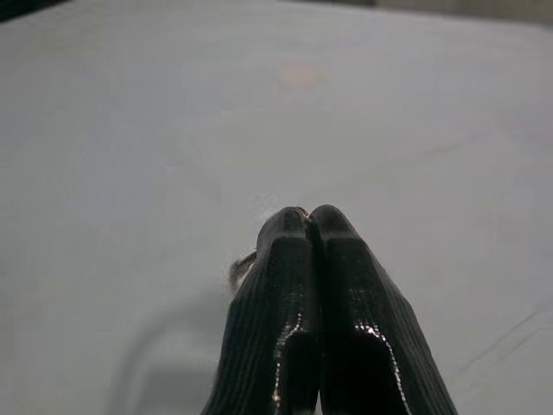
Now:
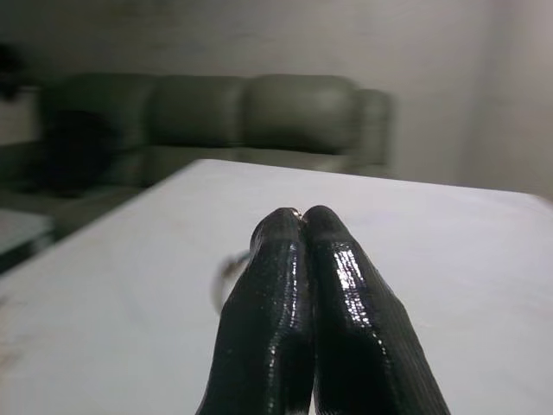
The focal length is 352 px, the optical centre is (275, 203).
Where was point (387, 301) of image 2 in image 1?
on the gripper
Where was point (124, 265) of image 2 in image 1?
out of view
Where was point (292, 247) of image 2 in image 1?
on the gripper
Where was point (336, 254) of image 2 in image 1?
on the gripper
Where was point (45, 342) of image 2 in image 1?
out of view
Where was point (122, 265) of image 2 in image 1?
out of view
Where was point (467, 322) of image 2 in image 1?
[469, 164]
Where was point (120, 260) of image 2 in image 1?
out of view
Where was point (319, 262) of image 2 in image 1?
on the gripper
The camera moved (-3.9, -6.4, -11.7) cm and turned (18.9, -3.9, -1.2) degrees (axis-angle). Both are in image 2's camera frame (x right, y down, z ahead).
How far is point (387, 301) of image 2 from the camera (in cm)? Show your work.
Same point in image 1: it moves with the camera, so can't triangulate
Depth ≈ 6.4 cm
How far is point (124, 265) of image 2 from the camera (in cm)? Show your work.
Same point in image 1: out of view, so can't triangulate
Depth ≈ 41.7 cm
